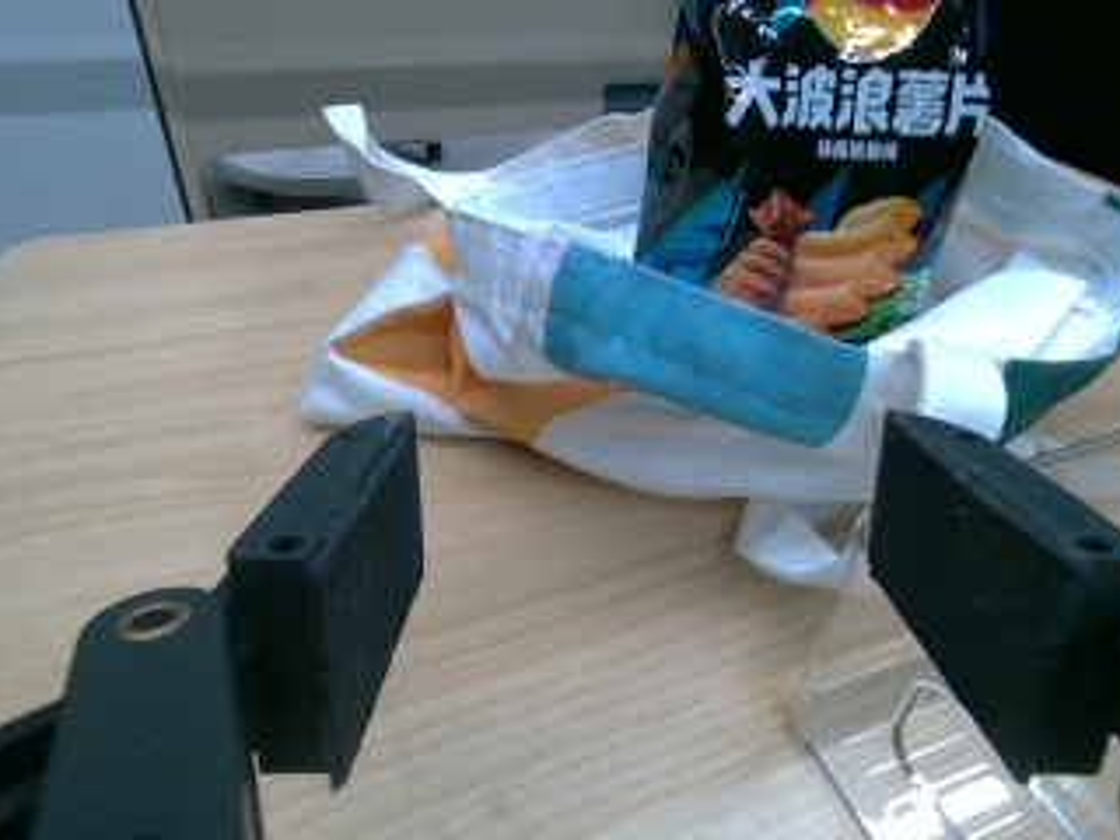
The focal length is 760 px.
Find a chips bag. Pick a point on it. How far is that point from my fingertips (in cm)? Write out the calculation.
Where the fingertips would meet: pixel (633, 470), depth ≈ 11.4 cm
Chips bag: pixel (820, 110), depth ≈ 28.3 cm
Forward = object depth - fingertip depth = 28.3 - 11.4 = 16.9 cm
Right of the fingertips ≈ 8.5 cm
Down from the fingertips ≈ -12.3 cm
Straight-line distance = √(forward² + right² + down²) = √(16.9² + 8.5² + (-12.3)²) = 22.6 cm
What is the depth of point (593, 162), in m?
0.38
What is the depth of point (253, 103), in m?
1.29
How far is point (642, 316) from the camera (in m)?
0.22
